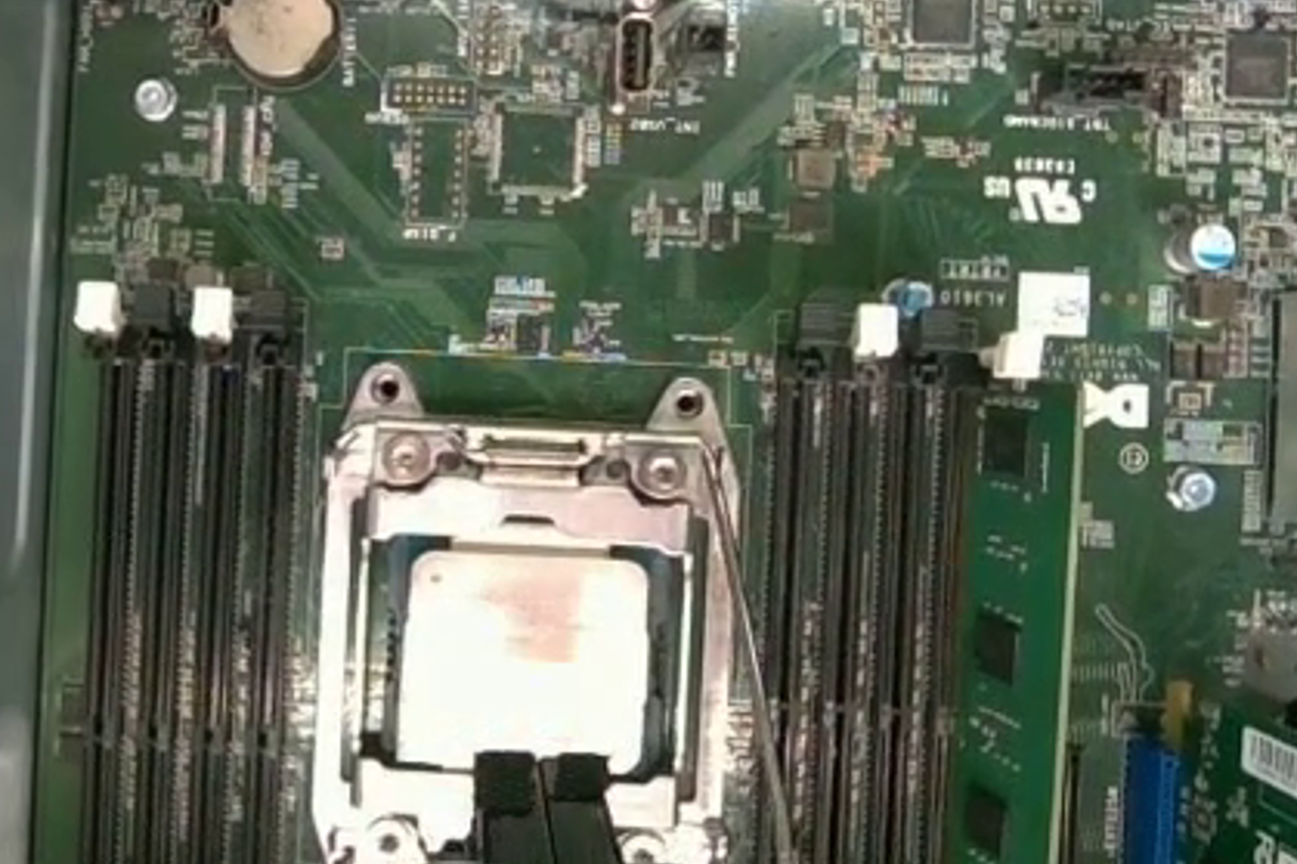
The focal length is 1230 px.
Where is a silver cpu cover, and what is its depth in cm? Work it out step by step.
Location: (524, 466)
Endpoints: (320, 635), (734, 653)
Size in the image = sqrt((734 - 320)**2 + (653 - 635)**2) = 414 px
Actual size ~ 7.6 cm
Distance from the camera = focal length * actual size / size in the image = 1230 * 7.6 / 414 = 22.6 cm
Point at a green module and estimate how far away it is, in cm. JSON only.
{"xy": [1004, 658], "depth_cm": 20.4}
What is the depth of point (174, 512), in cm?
22.7
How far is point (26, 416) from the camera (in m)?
0.224
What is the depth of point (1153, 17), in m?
0.226
